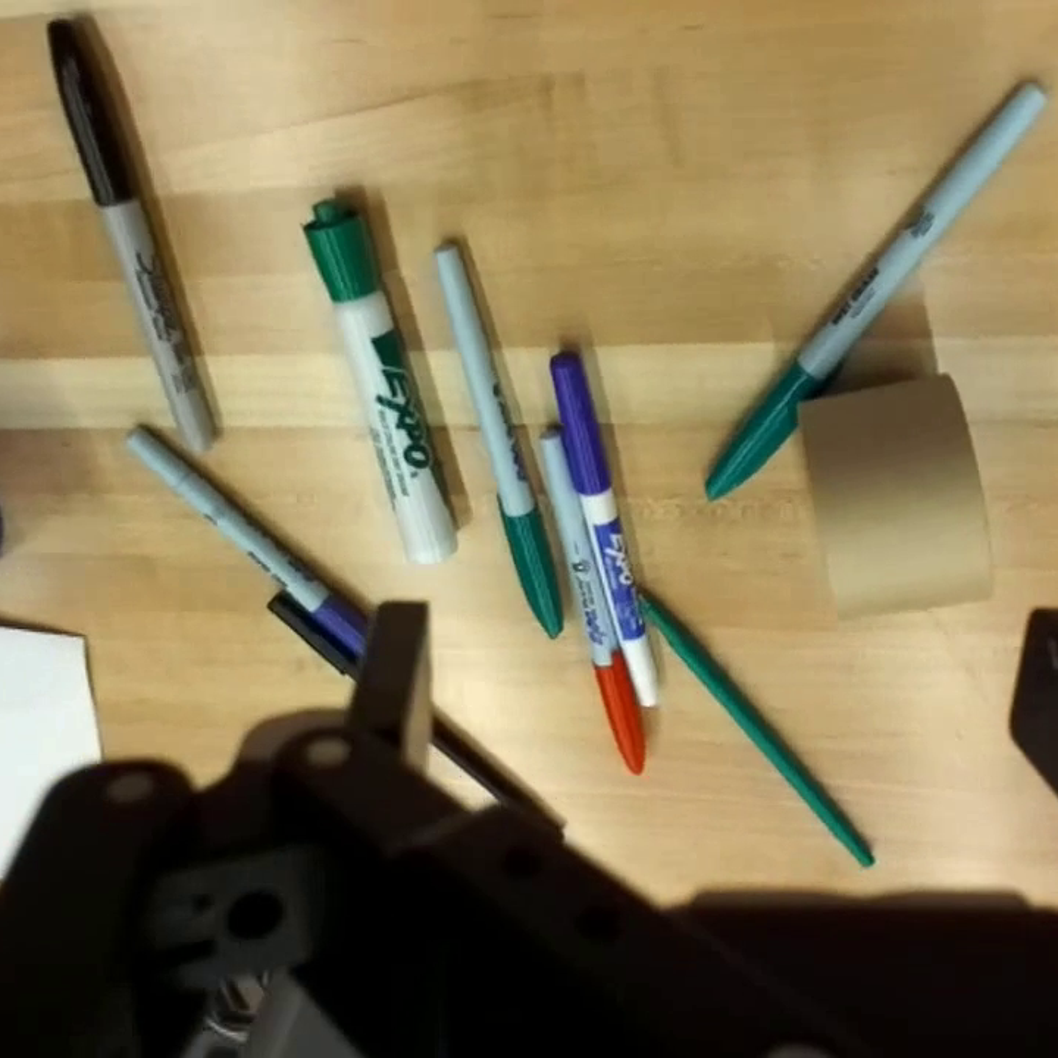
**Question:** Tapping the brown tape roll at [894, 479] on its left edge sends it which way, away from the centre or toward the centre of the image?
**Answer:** away from the centre

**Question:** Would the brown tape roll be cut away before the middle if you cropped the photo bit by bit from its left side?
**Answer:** no

